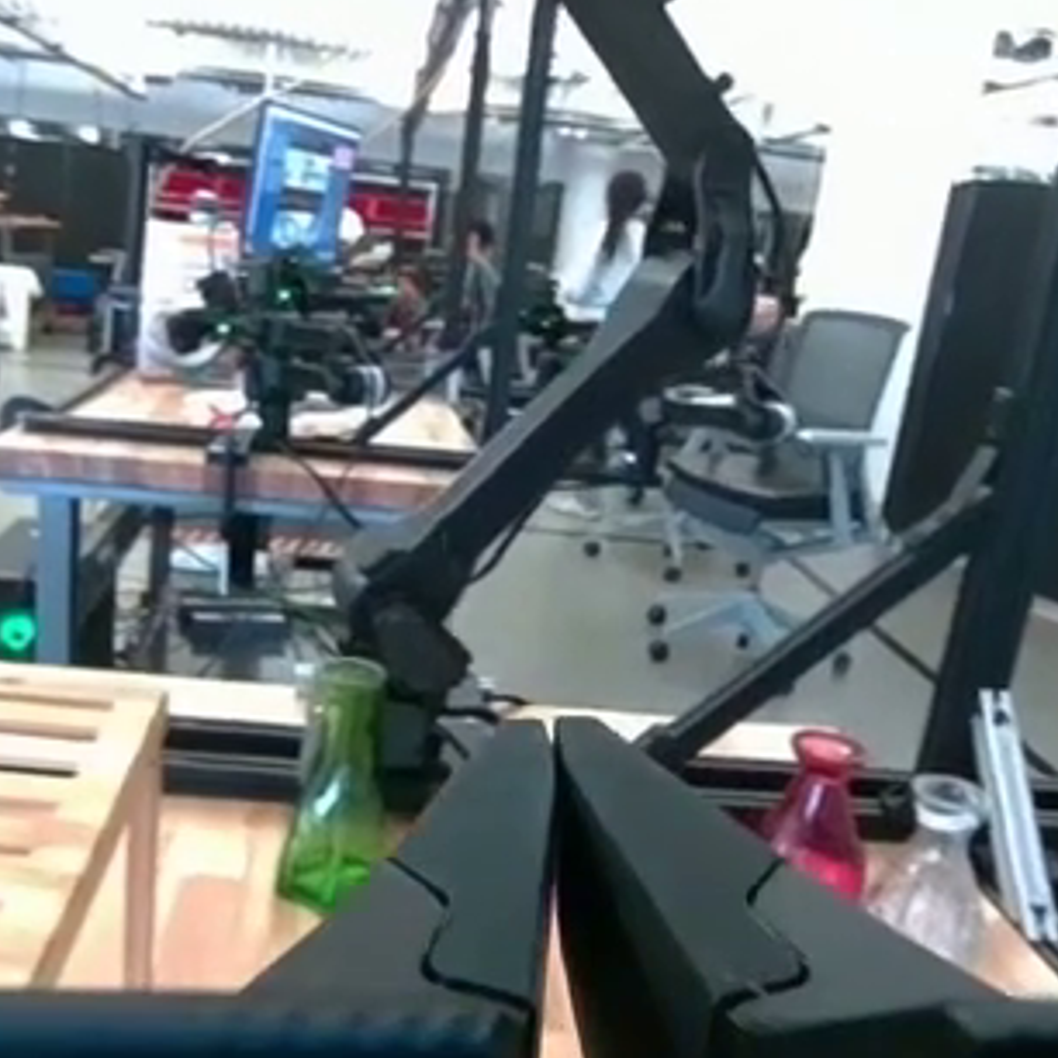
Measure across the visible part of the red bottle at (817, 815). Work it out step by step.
Physical size ≈ 4.8 cm
Opposite edges: (765, 815), (852, 815)
Apparent size = 852 - 765 = 87 px
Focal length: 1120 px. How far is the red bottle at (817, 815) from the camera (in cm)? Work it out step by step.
Depth = focal length * physical size / apparent size = 1120 * 4.8 / 87 = 61.8 cm
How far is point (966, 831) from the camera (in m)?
0.548
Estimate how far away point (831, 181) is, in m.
4.554
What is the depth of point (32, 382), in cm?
505.3
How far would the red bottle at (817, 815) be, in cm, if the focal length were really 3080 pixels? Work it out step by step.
Depth = focal length * physical size / apparent size = 3080 * 4.8 / 87 = 169.9 cm
